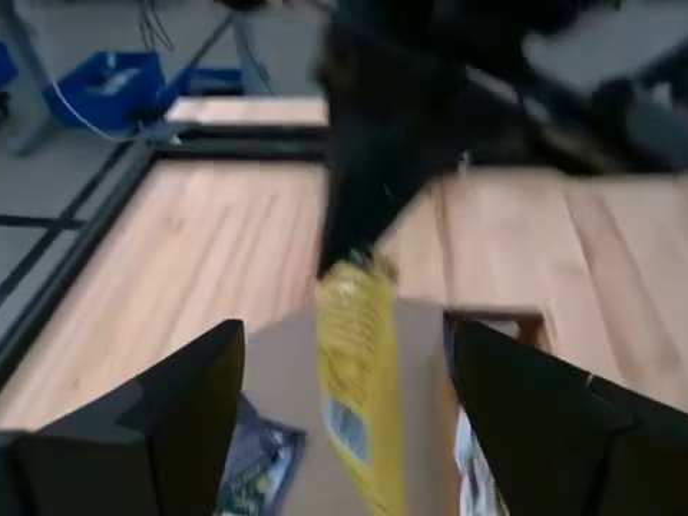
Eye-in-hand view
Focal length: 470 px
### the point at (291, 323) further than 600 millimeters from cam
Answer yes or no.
No

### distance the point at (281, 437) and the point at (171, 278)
220 millimeters

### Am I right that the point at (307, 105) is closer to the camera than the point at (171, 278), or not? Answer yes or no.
No

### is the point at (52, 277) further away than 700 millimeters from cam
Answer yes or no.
No

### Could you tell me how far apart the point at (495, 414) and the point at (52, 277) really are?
500 millimeters

